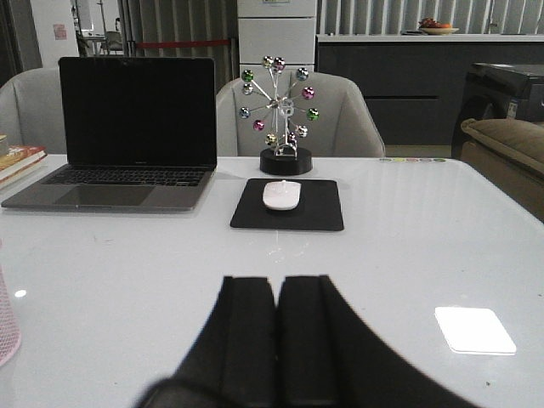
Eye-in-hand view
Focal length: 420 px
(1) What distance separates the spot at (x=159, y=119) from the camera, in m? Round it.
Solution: Around 0.81 m.
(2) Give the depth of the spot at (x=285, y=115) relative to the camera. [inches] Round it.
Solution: Around 31 in.
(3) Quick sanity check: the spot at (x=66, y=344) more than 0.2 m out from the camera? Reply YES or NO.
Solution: YES.
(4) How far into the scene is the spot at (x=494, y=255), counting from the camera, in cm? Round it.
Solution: Around 53 cm.
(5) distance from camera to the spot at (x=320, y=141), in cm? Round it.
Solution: Around 103 cm.
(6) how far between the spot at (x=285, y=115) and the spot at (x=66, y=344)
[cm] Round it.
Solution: Around 53 cm.
